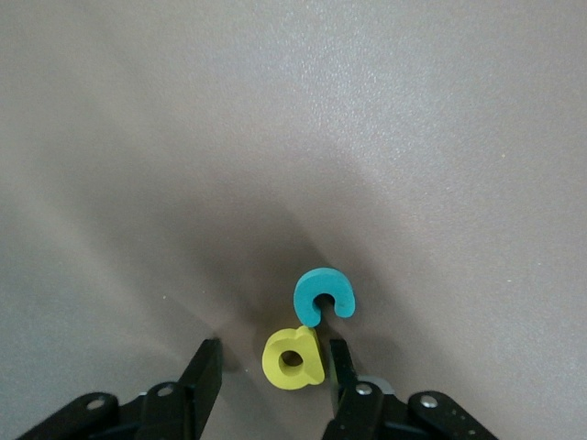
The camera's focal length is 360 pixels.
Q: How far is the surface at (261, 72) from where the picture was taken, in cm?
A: Roughly 13.5 cm.
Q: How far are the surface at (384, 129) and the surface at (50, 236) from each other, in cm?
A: Roughly 14.5 cm.
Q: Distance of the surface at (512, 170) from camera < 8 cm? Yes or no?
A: No.
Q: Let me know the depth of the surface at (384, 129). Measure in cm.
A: Roughly 13.6 cm.
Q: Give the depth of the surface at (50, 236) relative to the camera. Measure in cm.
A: Roughly 14.9 cm.
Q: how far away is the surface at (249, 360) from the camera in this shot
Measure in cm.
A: Roughly 15.6 cm.
